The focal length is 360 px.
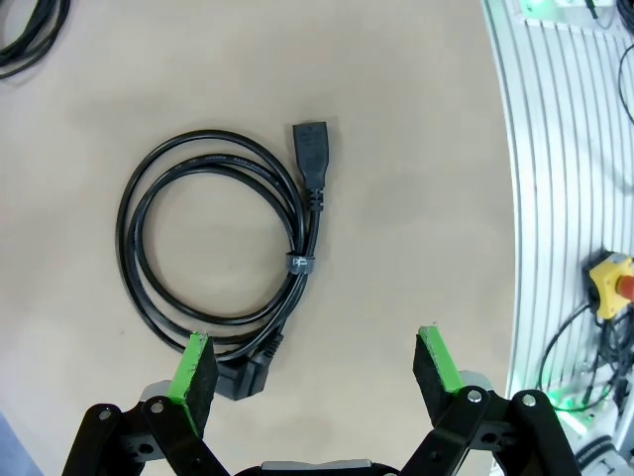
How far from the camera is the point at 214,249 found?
26.3 centimetres

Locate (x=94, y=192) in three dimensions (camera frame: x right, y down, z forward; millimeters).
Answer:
(-175, -42, 246)

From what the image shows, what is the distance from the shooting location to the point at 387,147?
253 millimetres

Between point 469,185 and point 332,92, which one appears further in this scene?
point 469,185

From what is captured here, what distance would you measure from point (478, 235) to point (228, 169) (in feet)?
0.66

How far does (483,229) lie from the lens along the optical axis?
0.892 feet

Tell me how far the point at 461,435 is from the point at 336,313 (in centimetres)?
20.5

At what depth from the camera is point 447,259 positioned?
0.906ft

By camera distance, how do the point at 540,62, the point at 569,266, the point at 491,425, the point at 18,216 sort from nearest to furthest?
the point at 491,425
the point at 18,216
the point at 540,62
the point at 569,266

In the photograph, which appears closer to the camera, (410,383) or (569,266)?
(410,383)

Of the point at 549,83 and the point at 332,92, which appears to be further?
the point at 549,83

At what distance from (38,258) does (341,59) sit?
30.4cm

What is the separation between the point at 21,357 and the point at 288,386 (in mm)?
290

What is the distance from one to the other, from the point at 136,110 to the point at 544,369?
0.66 m

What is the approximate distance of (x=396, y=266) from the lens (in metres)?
0.28

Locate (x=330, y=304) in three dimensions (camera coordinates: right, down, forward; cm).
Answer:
(1.2, 4.7, 27.9)

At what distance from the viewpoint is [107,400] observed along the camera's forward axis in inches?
11.47

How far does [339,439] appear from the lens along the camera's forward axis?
315 millimetres

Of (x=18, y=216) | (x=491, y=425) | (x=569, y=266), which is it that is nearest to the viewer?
(x=491, y=425)

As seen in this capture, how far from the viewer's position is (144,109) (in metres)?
0.23

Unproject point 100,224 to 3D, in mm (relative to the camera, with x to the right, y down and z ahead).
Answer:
(-171, -17, 252)

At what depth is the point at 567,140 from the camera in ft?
1.32
